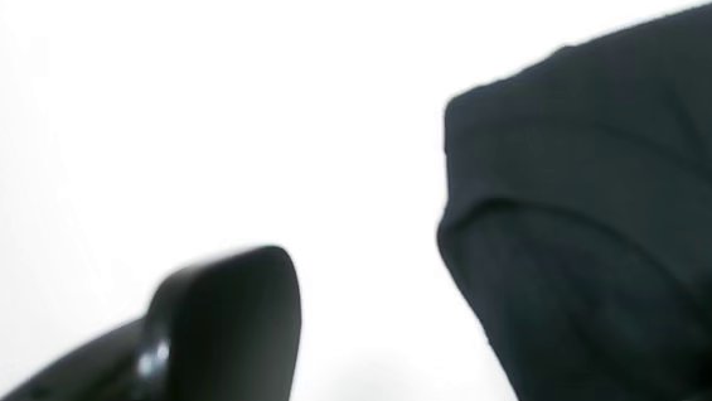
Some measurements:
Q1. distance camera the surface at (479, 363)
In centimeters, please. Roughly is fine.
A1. It's roughly 24 cm from the lens.

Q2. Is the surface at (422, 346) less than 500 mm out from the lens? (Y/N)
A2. Y

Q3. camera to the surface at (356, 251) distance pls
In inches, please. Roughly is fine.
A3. It's about 11 in away.

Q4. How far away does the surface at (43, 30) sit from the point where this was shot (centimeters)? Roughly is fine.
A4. Roughly 38 cm from the viewpoint.

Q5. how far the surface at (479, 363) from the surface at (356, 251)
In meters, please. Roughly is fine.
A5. Estimated: 0.07 m.

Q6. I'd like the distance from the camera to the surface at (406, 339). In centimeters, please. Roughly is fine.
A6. Its depth is about 26 cm.

